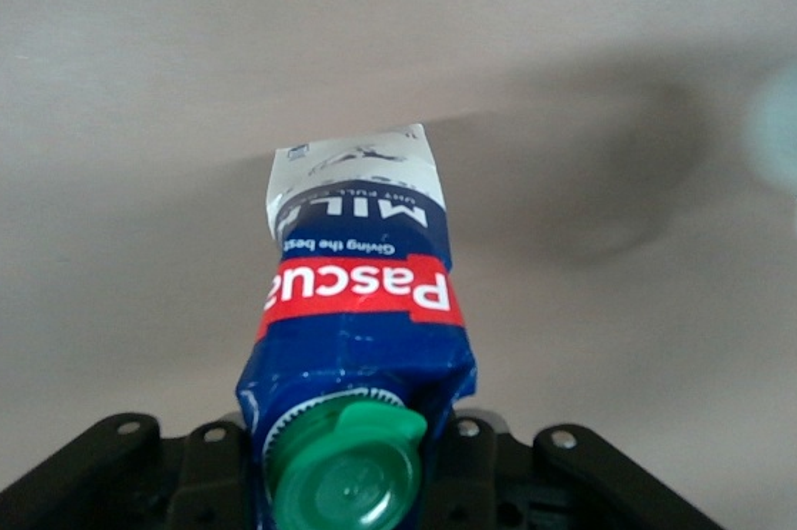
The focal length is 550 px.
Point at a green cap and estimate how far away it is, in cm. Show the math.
Position in the image: (345, 460)
Opposite edges: (268, 465), (419, 465)
Span in pixels = 419 - 268 = 151 px
Physical span ≈ 2.9 cm
Distance = focal length * physical span / span in pixels = 550 * 2.9 / 151 = 10.6 cm
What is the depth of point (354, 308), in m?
0.121
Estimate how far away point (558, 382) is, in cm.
42.1
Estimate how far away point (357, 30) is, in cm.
34.7
